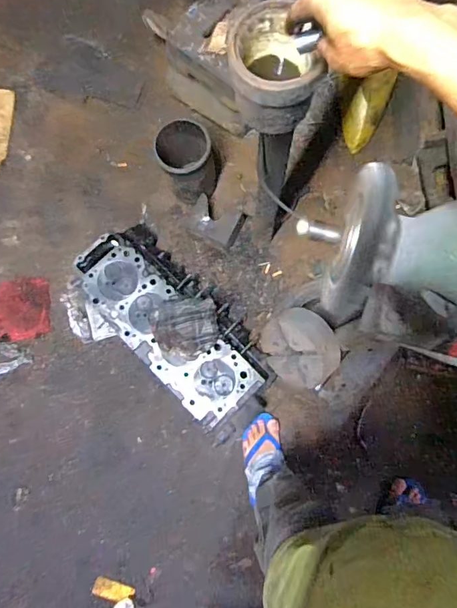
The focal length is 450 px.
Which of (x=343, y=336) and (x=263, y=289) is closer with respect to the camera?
(x=343, y=336)

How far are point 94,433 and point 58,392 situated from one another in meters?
0.170

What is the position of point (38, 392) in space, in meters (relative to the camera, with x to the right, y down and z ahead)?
(-0.588, 0.274, 1.379)

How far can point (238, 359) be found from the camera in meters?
1.203

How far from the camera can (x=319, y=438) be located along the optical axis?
1.335m

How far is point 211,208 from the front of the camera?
4.533ft

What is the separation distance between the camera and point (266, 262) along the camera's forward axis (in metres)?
1.389

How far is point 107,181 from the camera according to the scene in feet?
5.066

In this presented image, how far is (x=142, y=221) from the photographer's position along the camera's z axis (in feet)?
4.760

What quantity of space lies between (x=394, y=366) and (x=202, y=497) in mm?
692

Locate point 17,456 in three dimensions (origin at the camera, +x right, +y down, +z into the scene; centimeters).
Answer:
(-64.1, 46.4, 135.8)

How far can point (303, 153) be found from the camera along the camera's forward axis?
4.807 feet

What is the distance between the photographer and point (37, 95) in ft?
5.080

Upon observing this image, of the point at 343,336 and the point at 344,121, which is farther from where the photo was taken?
the point at 344,121

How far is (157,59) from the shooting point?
4.998ft

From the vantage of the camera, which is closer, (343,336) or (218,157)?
(343,336)

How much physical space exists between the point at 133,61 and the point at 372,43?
145.2 cm

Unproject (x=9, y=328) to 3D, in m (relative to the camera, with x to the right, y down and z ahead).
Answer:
(-0.695, 0.078, 1.407)

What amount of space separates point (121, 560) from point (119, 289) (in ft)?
2.552

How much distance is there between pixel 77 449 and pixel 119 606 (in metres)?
0.443

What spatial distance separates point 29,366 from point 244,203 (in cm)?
83.0
